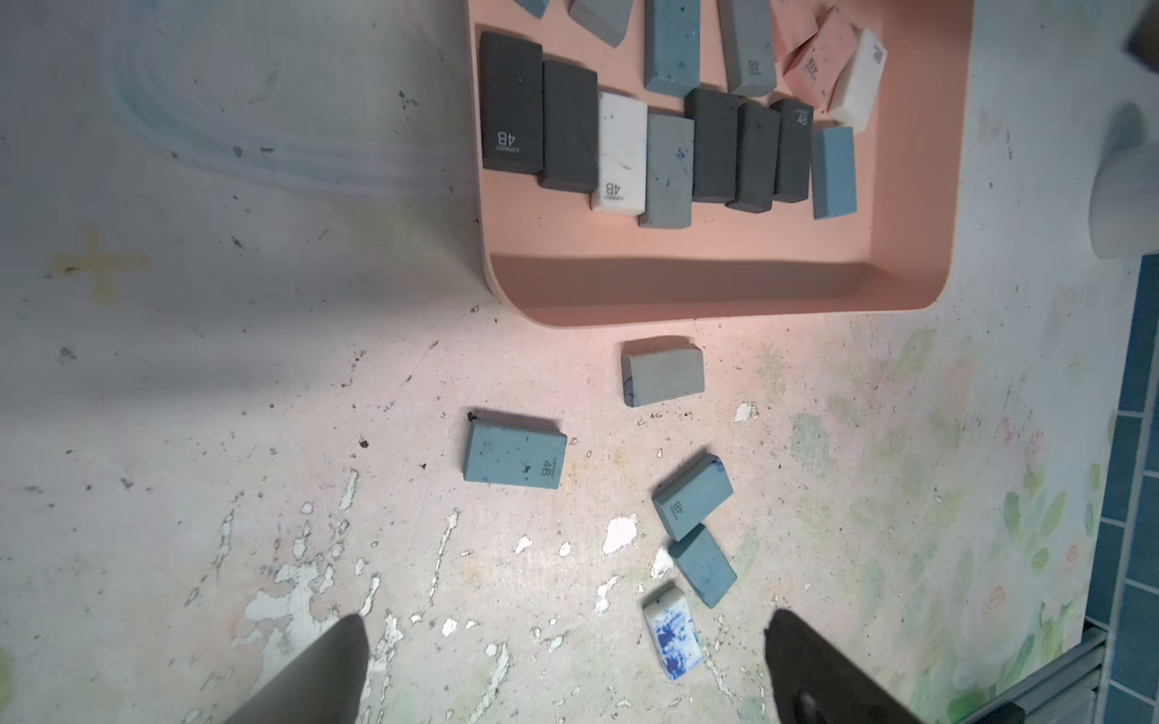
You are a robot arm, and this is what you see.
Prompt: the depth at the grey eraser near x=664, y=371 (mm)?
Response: 208

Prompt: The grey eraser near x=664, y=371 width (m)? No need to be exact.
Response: 0.02

